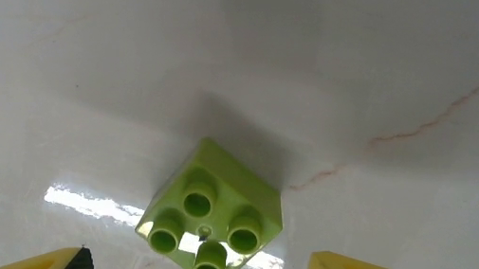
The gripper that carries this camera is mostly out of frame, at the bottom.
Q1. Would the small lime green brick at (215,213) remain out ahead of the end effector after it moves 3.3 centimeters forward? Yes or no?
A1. no

